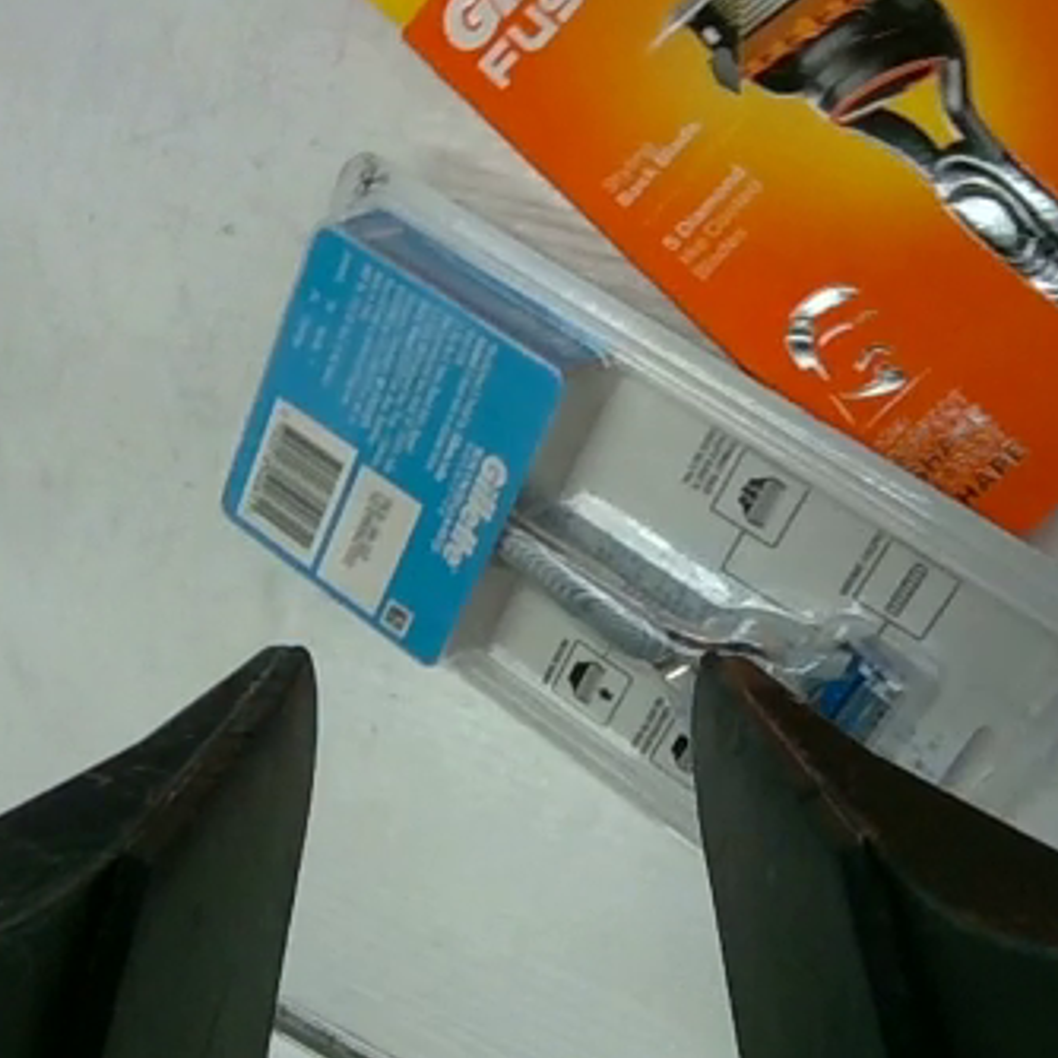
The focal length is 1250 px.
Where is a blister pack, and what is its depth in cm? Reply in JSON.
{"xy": [514, 470], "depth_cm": 26.8}
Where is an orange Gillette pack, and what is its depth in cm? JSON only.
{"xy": [936, 185], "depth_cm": 24.5}
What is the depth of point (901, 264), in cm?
24.7
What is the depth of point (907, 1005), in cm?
7.0
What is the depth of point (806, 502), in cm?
25.9
